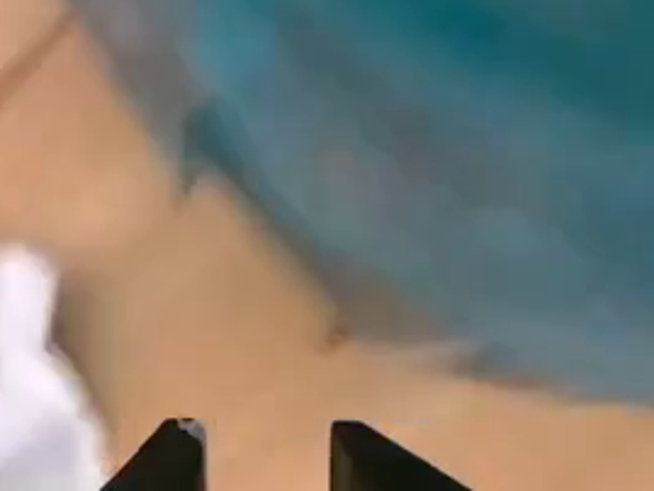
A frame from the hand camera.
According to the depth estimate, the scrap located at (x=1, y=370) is 24.6 centimetres from the camera.
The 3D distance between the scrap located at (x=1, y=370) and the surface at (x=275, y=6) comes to 15.3 centimetres.
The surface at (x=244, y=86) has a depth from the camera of 27.1 centimetres.
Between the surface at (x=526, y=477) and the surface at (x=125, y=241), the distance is 16.7 centimetres.
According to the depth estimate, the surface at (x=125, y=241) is 26.0 centimetres from the camera.
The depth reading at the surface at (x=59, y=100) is 25.6 centimetres.
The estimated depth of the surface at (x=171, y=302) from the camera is 26.3 centimetres.
